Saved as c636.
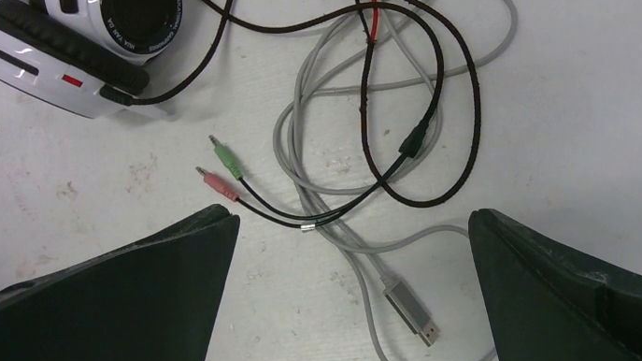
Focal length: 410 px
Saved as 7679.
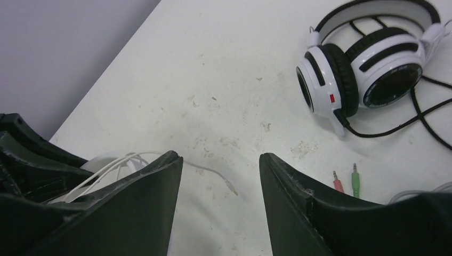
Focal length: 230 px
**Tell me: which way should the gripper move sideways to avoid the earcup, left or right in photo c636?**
Right

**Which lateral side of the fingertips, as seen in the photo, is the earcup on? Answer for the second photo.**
Right

